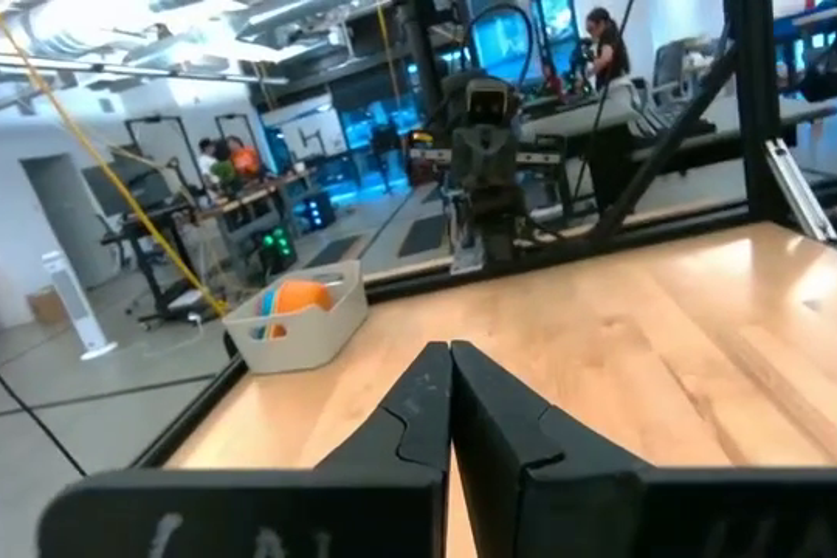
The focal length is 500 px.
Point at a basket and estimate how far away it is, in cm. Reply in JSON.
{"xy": [320, 330], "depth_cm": 61.7}
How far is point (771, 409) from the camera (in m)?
0.344
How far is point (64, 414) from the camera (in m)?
3.099
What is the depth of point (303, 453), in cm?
45.9
